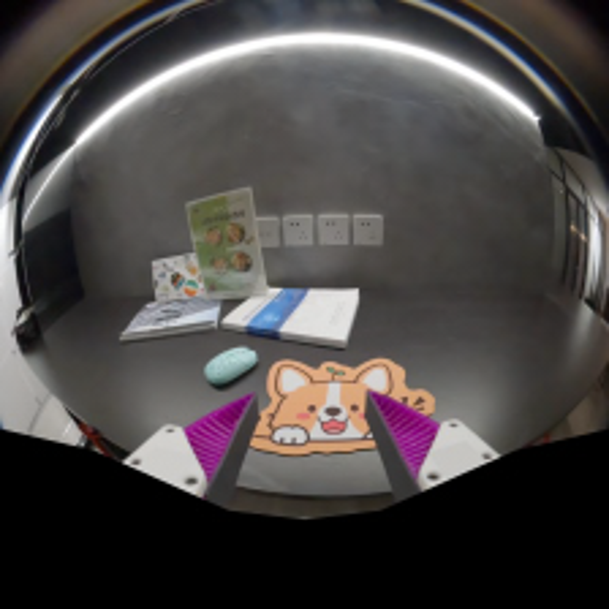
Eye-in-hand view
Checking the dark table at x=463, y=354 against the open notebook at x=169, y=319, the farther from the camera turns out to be the open notebook.
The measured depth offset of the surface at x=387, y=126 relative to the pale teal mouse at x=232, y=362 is 12.5 cm.
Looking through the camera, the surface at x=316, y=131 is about 54.9 cm away.
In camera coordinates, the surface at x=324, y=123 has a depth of 53.6 cm.
